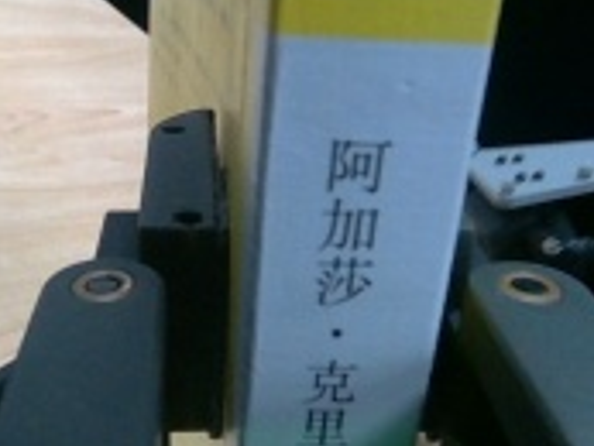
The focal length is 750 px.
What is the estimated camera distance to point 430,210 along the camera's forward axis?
0.229 ft

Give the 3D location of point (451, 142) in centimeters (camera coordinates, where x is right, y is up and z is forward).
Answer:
(1.4, 0.7, 6.8)

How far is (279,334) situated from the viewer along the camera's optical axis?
0.07m

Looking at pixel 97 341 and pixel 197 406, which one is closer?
pixel 97 341

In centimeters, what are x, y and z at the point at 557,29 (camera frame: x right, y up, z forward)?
(41.9, 31.5, 123.4)

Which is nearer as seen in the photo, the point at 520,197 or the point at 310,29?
the point at 310,29

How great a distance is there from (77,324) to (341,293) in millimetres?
25

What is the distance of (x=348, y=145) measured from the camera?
6.6 cm

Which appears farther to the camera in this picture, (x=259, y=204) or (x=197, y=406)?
(x=197, y=406)

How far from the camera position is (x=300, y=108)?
0.212 feet

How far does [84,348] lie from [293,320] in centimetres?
2.0

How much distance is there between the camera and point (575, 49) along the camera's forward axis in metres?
1.23

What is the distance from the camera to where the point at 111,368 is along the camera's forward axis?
0.06 m

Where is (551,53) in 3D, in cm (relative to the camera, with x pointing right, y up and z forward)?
(41.3, 28.0, 125.0)

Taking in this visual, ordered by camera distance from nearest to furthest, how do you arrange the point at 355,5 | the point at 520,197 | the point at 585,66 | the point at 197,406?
1. the point at 355,5
2. the point at 197,406
3. the point at 520,197
4. the point at 585,66

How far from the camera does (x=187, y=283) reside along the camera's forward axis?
0.280 feet

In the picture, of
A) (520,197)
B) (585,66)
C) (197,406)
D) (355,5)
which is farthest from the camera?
(585,66)

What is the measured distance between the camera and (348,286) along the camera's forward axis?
0.07 m

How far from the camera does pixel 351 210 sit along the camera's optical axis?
0.225 ft

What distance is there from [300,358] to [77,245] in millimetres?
328

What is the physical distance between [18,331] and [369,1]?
0.29 metres

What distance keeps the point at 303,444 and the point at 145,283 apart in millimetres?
23
